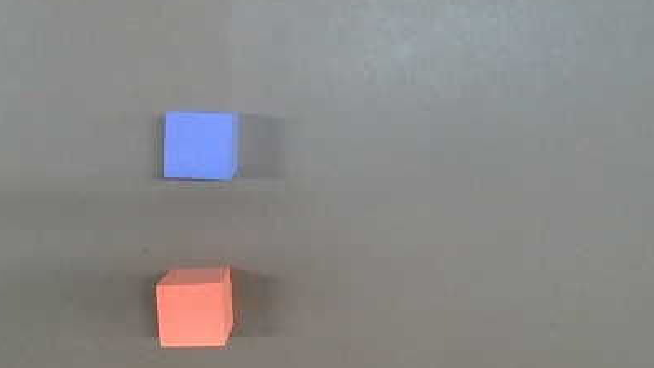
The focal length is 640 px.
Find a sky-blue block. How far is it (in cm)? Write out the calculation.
Position in the image: (197, 138)
Endpoints: (164, 145), (237, 145)
Apparent size = 237 - 164 = 73 px
Real size ≈ 6.7 cm
Depth = focal length · real size / apparent size = 640 · 6.7 / 73 = 58.7 cm
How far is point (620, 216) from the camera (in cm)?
63.1
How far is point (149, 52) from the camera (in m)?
0.64
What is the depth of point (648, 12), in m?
0.61
